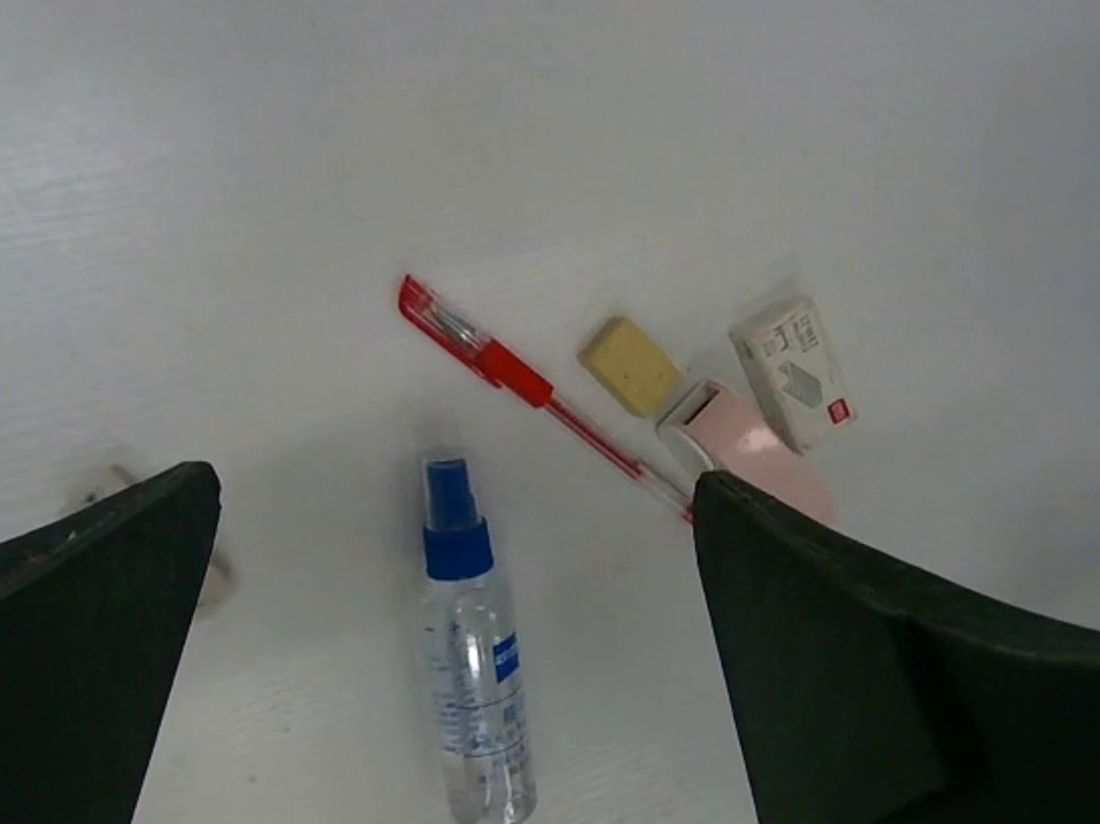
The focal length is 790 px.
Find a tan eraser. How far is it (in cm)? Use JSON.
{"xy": [629, 365], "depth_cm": 28.1}
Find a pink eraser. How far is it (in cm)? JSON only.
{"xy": [756, 460], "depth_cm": 27.7}
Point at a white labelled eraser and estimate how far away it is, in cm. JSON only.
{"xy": [796, 367], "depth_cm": 29.8}
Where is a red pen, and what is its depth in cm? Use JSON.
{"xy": [538, 393], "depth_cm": 27.7}
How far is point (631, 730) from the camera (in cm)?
31.1
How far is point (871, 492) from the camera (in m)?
0.33
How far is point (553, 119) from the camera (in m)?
0.28
